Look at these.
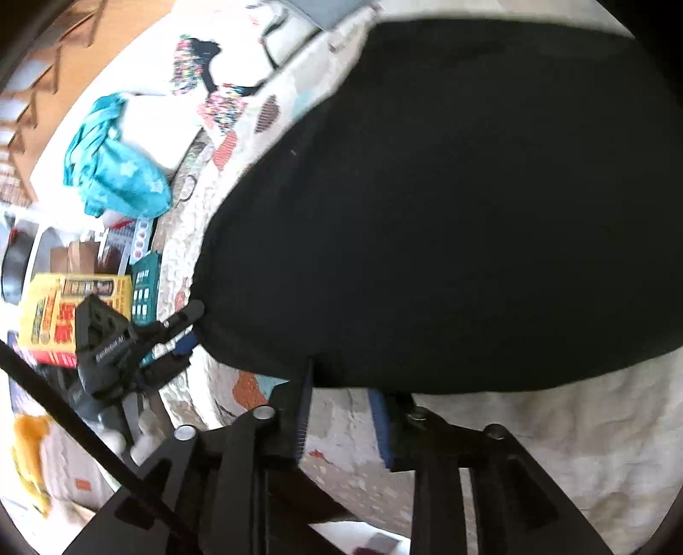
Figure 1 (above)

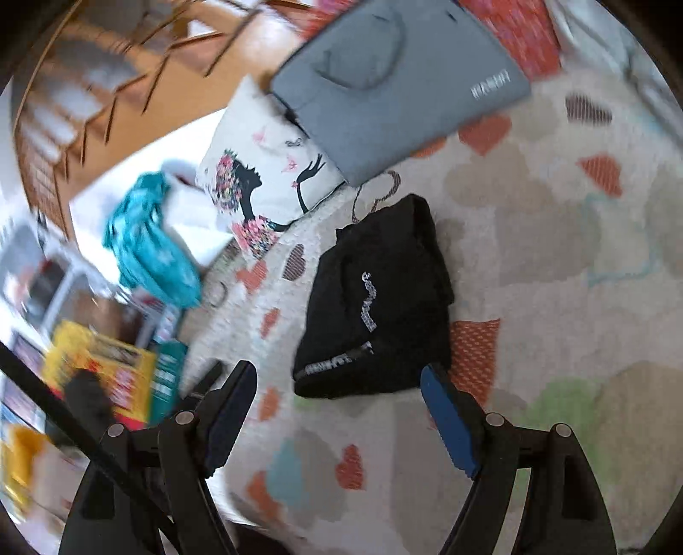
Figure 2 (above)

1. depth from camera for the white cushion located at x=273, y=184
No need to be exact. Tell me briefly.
About 49 cm from the camera.
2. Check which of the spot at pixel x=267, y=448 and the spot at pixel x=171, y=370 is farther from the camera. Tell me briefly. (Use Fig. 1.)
The spot at pixel x=171, y=370 is further.
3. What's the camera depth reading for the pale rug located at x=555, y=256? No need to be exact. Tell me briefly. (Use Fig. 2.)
16 cm or so.
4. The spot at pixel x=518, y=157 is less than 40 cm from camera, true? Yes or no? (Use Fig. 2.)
Yes.
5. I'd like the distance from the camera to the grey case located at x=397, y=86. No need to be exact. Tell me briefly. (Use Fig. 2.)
Close to 31 cm.
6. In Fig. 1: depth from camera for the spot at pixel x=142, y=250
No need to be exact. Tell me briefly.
Roughly 60 cm.
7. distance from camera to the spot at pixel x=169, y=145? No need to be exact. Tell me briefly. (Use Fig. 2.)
Approximately 66 cm.
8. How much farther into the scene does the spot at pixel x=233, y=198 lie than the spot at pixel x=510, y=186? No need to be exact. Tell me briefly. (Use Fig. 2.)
The spot at pixel x=233, y=198 is farther by 33 cm.
